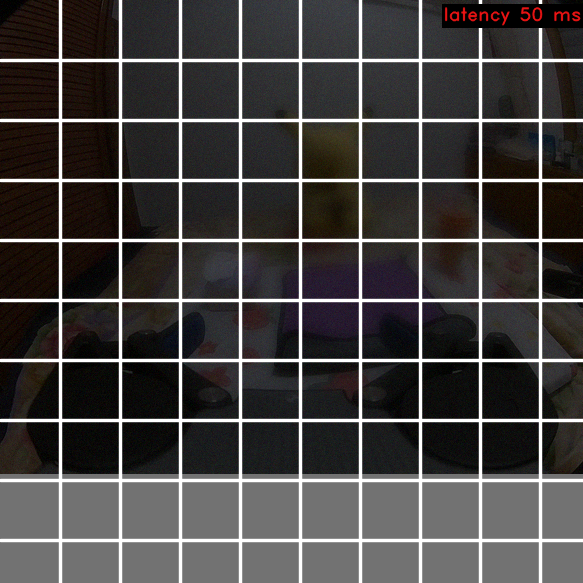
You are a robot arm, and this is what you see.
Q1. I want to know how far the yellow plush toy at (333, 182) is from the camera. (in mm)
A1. 826 mm.

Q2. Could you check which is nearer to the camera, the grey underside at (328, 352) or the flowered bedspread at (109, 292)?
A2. The grey underside.

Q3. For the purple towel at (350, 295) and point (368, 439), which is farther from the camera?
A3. The purple towel at (350, 295).

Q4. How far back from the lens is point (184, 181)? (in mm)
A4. 1782 mm.

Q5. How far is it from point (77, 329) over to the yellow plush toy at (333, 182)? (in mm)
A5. 793 mm.

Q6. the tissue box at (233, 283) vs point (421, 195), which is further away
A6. Point (421, 195).

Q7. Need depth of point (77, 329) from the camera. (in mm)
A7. 382 mm.

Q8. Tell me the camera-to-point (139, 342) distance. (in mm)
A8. 81 mm.

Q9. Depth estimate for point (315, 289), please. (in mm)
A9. 548 mm.

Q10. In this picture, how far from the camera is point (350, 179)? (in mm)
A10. 788 mm.

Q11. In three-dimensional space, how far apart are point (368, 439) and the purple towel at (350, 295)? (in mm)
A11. 480 mm.

